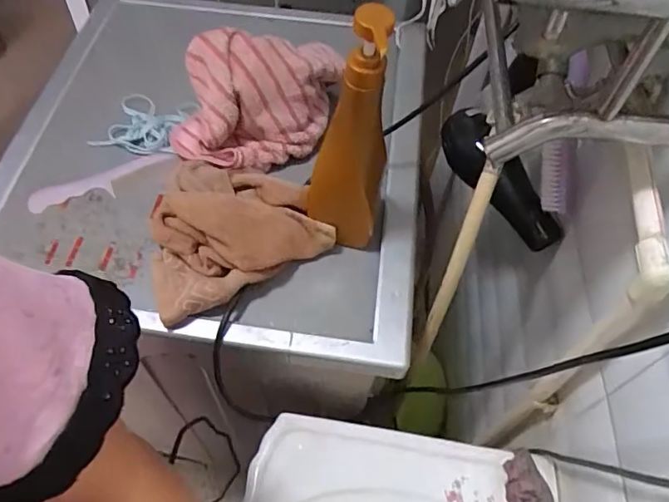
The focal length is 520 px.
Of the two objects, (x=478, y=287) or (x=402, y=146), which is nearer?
(x=402, y=146)

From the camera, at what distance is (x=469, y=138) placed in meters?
0.80

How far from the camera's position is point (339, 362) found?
57.9 cm

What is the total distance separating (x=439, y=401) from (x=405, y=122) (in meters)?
0.64

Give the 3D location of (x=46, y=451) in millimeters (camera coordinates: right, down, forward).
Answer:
(-148, 103, 262)

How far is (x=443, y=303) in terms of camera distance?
26.32 inches

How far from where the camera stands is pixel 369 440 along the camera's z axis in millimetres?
653

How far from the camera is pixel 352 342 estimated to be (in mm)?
582

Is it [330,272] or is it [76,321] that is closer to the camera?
[76,321]

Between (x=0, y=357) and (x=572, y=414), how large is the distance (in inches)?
23.66

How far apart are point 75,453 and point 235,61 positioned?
0.51 m

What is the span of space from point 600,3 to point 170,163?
0.52 metres

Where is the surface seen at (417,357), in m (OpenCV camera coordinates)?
(0.116, 0.150, 0.741)

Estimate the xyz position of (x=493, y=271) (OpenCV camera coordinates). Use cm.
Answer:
(30.6, 3.9, 103.2)

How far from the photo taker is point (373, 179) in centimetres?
67.9

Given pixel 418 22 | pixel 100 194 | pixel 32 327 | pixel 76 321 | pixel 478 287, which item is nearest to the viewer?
pixel 32 327

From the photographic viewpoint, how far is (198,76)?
671 millimetres

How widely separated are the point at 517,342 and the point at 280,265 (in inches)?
16.58

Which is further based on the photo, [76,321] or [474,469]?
[474,469]

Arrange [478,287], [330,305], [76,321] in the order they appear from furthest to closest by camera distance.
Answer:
[478,287] > [330,305] > [76,321]

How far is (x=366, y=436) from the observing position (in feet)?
2.15

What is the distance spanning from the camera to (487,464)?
0.66 m

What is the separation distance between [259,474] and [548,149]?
20.82 inches
